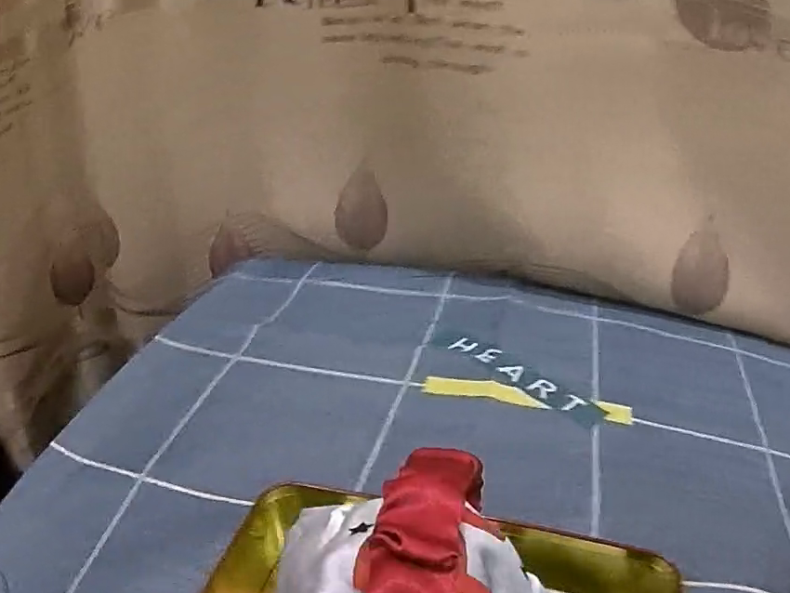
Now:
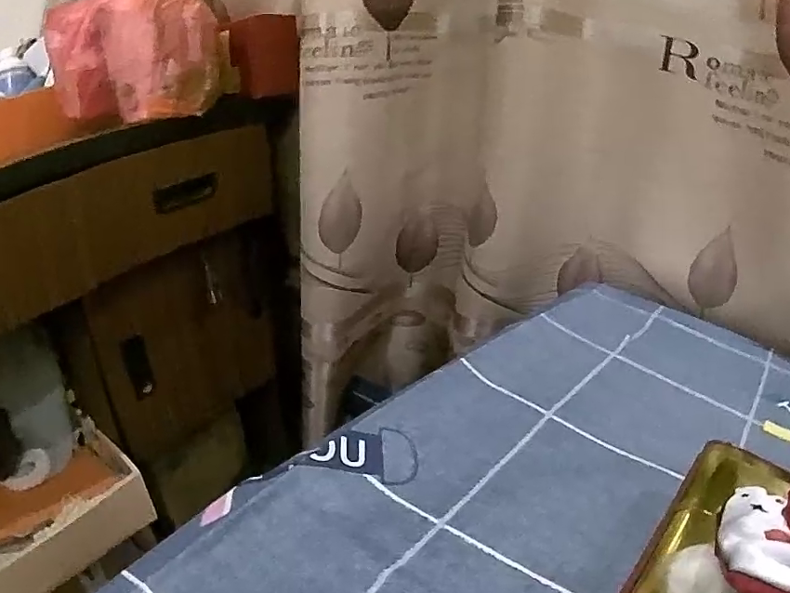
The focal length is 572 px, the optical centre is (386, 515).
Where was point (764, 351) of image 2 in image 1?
[441, 280]
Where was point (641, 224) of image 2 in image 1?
[271, 183]
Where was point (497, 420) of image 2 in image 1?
[85, 508]
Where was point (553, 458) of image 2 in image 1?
[140, 538]
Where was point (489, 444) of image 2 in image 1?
[75, 545]
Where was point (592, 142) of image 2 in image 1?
[195, 114]
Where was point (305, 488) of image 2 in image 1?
out of view
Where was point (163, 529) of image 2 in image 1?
out of view
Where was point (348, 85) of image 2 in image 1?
out of view
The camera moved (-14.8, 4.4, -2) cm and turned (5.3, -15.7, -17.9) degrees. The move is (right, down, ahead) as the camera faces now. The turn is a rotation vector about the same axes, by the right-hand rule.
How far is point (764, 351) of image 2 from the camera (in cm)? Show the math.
Same point in image 1: (441, 280)
Lens distortion: too large to triangulate
Depth ≈ 44.8 cm
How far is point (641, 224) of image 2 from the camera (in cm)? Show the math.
Same point in image 1: (271, 183)
Lens distortion: too large to triangulate
Depth ≈ 48.1 cm
